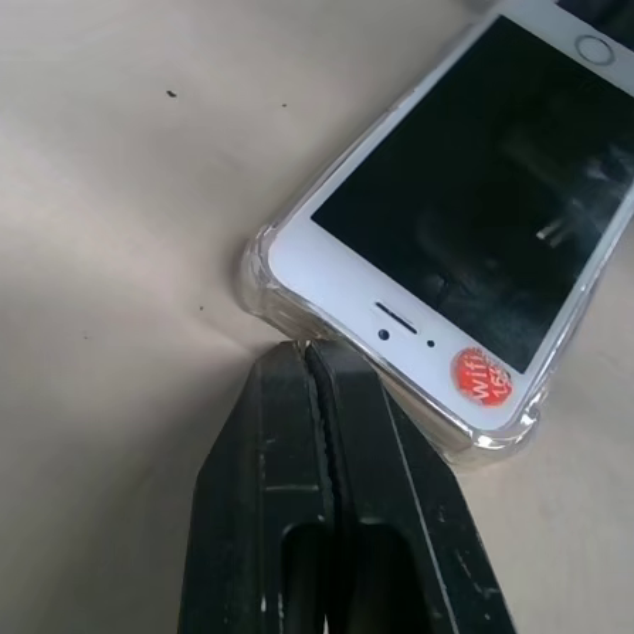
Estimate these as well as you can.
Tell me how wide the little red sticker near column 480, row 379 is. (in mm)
12 millimetres
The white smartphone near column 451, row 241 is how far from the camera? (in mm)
115 millimetres
